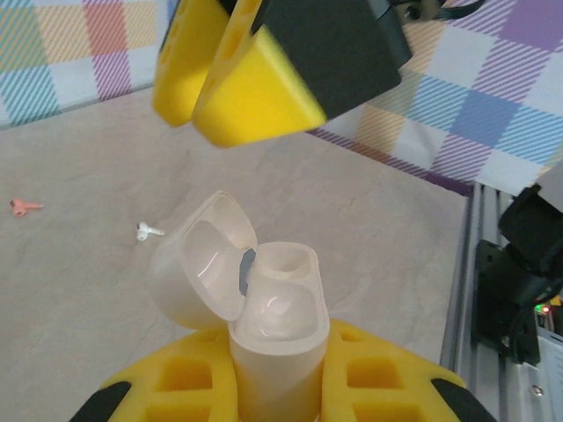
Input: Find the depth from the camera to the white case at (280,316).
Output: Somewhere near 7.1cm.
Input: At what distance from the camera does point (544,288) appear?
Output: Estimated at 40.0cm.
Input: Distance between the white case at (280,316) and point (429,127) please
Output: 72.2cm
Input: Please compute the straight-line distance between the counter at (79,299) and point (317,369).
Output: 34.8cm or so.
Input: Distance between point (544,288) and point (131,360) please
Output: approx 45.5cm
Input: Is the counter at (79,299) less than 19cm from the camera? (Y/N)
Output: N
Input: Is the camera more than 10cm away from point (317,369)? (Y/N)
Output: N
